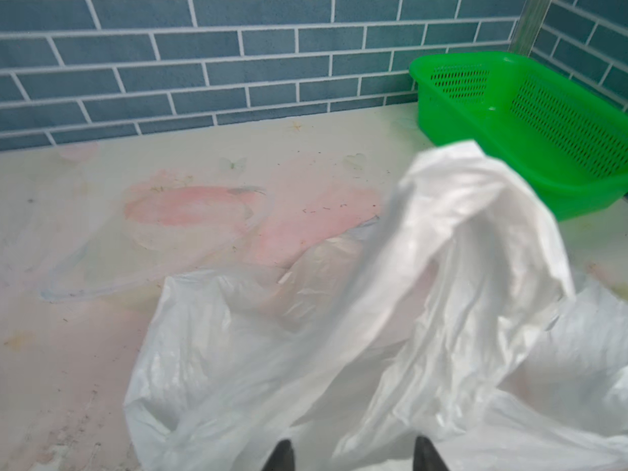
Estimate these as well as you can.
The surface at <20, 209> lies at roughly 48 centimetres from the camera.
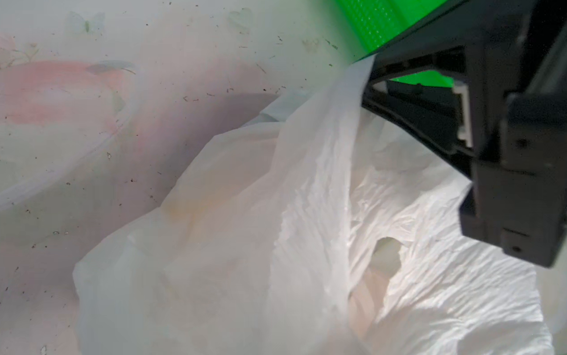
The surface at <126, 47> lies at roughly 37 centimetres from the camera.
